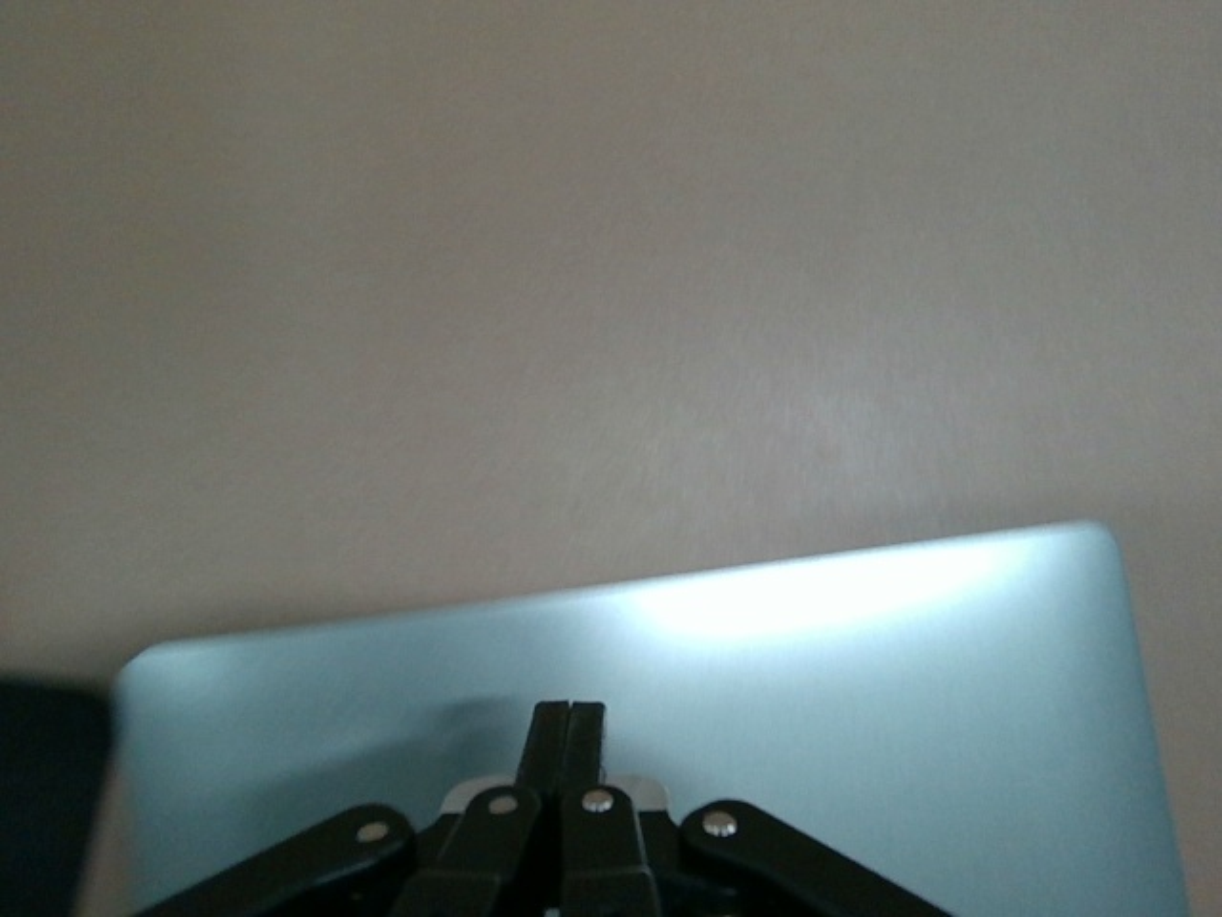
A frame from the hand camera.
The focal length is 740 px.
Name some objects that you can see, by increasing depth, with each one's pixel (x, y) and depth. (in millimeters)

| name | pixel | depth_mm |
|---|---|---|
| black object | [54, 740] | 210 |
| silver laptop | [967, 723] | 229 |

